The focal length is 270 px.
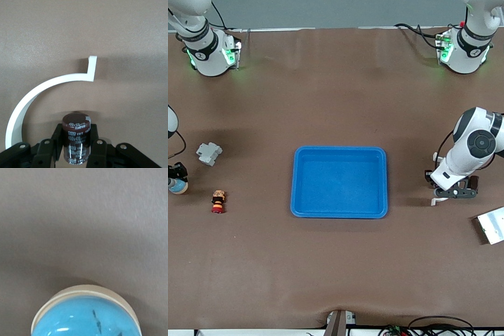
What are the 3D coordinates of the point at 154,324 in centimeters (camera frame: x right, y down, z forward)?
(4.7, 4.8, 17.5)

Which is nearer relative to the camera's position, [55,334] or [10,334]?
[55,334]

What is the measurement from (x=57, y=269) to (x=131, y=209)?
6.2 centimetres

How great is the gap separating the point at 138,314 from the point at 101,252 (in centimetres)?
4.7

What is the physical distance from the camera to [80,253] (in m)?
0.177

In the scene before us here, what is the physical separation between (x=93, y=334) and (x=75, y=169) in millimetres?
103

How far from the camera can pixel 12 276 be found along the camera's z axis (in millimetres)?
183

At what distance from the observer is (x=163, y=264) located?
172 millimetres

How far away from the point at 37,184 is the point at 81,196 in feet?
0.095

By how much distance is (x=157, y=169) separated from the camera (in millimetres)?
168

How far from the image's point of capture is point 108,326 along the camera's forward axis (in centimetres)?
12.6

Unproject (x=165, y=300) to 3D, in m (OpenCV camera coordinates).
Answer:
(0.053, 0.032, 0.173)

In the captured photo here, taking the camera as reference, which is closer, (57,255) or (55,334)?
(55,334)

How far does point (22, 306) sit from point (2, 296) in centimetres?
1.5

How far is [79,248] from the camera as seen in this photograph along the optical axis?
17.7cm

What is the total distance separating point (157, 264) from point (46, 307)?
74 millimetres

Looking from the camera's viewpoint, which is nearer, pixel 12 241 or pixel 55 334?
pixel 55 334

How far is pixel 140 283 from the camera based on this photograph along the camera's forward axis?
0.174 m

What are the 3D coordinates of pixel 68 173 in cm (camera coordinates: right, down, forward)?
(-1.0, -5.0, 17.4)

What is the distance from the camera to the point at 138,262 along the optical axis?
17.3 cm

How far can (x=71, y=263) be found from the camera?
0.584 feet
